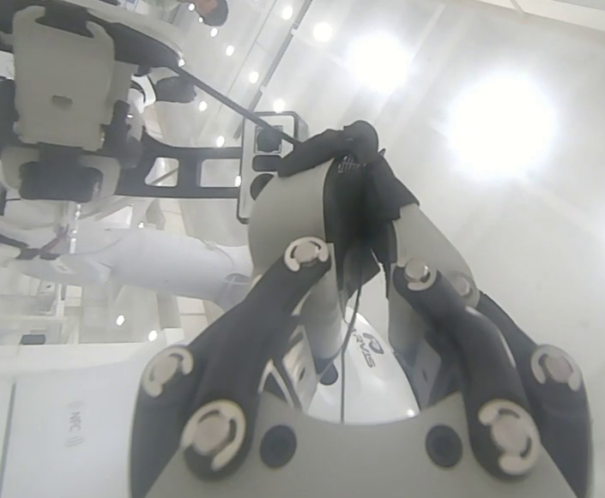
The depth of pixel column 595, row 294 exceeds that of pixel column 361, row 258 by 188cm.
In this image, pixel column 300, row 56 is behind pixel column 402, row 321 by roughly 510cm.
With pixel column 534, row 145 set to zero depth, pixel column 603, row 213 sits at -32cm.
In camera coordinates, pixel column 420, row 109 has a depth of 316cm.
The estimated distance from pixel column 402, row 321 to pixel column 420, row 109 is 349cm.
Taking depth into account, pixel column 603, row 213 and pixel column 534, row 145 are 62cm apart.
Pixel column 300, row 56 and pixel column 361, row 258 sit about 579cm from each other.
